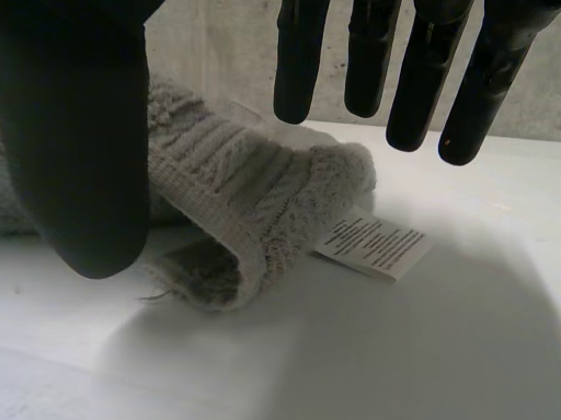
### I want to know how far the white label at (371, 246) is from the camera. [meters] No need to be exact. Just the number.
0.31

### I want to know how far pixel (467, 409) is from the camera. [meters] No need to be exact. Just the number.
0.19

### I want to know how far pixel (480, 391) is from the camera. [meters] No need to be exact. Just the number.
0.20

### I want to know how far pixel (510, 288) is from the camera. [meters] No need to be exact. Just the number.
0.27

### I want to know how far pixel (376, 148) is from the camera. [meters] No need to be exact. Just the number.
0.49

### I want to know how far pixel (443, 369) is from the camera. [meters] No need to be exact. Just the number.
0.21

